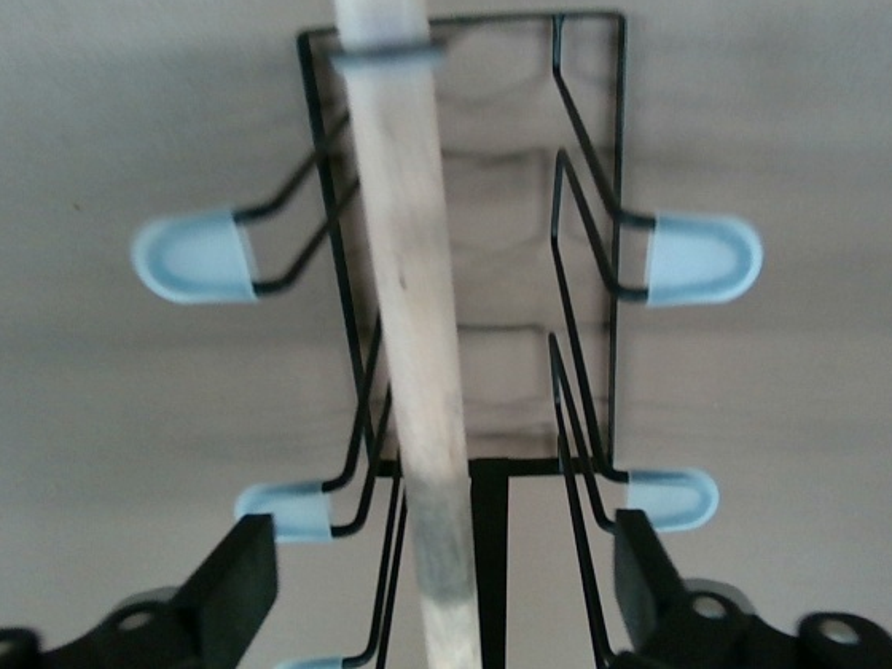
Q: How far is the wooden rod at x=406, y=303 from the end effector fingertips?
A) 27 millimetres B) 81 millimetres C) 139 millimetres D) 47 millimetres
A: B
